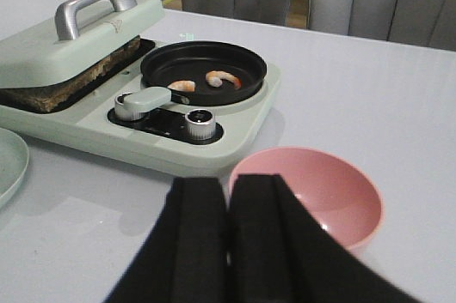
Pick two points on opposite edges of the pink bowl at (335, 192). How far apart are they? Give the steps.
True size ≈ 12.7 cm
Opposite edges: (248, 157), (381, 222)
Size in pixels = sqrt((381 - 248)^2 + (222 - 157)^2) = 148 px
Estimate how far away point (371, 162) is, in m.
0.509
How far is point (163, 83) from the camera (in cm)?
54.3
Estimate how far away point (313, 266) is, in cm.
7.3
